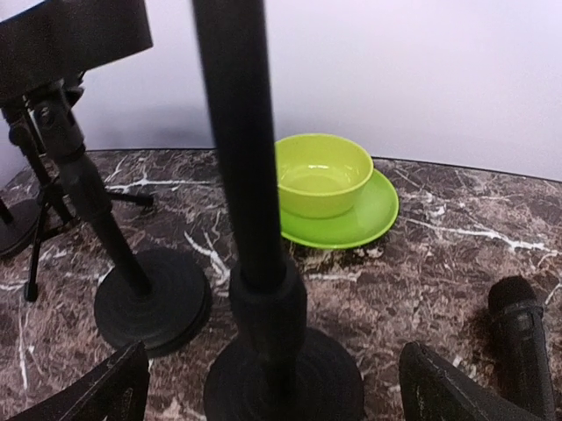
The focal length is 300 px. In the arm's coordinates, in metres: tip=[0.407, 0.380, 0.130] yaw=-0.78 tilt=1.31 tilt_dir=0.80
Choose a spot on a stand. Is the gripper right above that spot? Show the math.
Stand: pixel (284, 372)
Spot straight below the gripper: (273, 363)
Gap right in the image ≈ 0.002 m
Gap up in the image ≈ 0.009 m, ignoring height (the point only appears below the landing spot because of the viewpoint)
Image right, in the arm's axes = (cos(yaw), sin(yaw)) = (cos(-0.78), sin(-0.78)) = (0.711, -0.703)
Image up, in the arm's axes = (-sin(yaw), cos(yaw)) = (0.703, 0.711)
Move = gap right * image right + gap up * image up = 0.002 * (0.711, -0.703) + 0.009 * (0.703, 0.711) = (0.008, 0.005) m
Target = tip + move = (0.407, 0.380) + (0.008, 0.005) = (0.415, 0.385) m
Distance to move = sqrt(0.008^2 + 0.005^2) = 0.009 m
Lined up (within 0.02 m)? 0.009 < 0.02, so yes
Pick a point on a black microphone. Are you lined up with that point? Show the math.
Black microphone: pixel (515, 310)
Spot straight below the gripper: (273, 363)
Gap right in the image ≈ 0.174 m
Gap up in the image ≈ 0.039 m
Image right, in the arm's axes = (cos(yaw), sin(yaw)) = (cos(-0.78), sin(-0.78)) = (0.711, -0.703)
Image up, in the arm's axes = (-sin(yaw), cos(yaw)) = (0.703, 0.711)
Move = gap right * image right + gap up * image up = 0.174 * (0.711, -0.703) + 0.039 * (0.703, 0.711) = (0.151, -0.095) m
Target = tip + move = (0.407, 0.380) + (0.151, -0.095) = (0.558, 0.285) m
Distance to move = sqrt(0.151^2 + (-0.095)^2) = 0.178 m
Lined up (within 0.02 m)? 0.178 >= 0.02, so no
